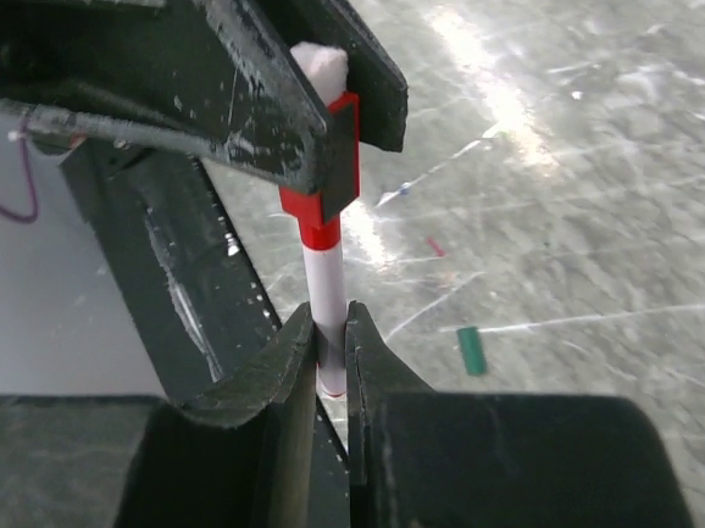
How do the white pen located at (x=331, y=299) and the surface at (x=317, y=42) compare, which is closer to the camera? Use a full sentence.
Weighing the white pen located at (x=331, y=299) against the surface at (x=317, y=42) for camera distance, the nearer is the surface at (x=317, y=42).
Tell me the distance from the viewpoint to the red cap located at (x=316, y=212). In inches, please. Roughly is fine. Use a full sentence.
The distance between the lens and the red cap located at (x=316, y=212) is 4 in.
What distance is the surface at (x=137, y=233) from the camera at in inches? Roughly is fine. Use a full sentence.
The estimated depth of the surface at (x=137, y=233) from the camera is 16 in.
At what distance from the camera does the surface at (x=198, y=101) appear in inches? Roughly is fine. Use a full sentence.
The distance from the camera to the surface at (x=198, y=101) comes out to 3 in.
